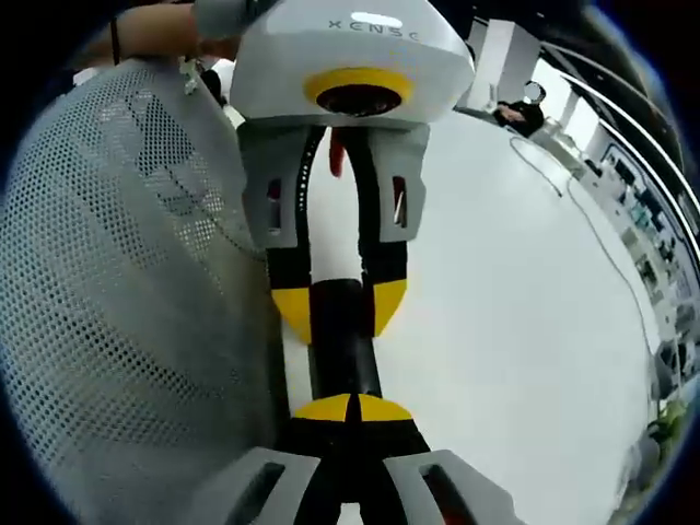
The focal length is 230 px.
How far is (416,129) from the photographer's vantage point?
88 millimetres

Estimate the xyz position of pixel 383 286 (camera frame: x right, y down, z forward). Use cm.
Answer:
(1.9, 0.4, 13.2)

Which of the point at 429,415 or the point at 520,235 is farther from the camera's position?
the point at 520,235

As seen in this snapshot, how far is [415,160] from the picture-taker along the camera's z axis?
0.098 metres

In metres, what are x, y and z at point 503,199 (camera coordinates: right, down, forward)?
(0.243, -0.126, 0.290)

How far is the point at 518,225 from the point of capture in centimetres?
26.1

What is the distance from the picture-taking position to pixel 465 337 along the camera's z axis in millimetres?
171

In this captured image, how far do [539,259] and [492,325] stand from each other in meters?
0.151

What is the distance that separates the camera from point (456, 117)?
1.718 feet

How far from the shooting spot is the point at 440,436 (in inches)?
5.08

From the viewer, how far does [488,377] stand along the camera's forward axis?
0.503 ft

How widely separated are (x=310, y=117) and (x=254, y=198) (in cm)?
4.5

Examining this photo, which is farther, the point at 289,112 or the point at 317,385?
the point at 317,385

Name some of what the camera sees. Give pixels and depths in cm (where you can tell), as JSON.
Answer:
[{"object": "table", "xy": [515, 295], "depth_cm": 19.7}, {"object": "mesh chair", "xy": [120, 273]}, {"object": "remote", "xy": [345, 350], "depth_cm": 14.5}, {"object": "thin cable", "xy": [593, 230]}]

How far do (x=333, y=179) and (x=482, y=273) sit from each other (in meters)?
0.200

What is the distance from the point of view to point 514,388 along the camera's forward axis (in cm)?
14.7

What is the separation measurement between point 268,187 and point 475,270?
0.201 metres

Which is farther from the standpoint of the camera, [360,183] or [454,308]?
[454,308]
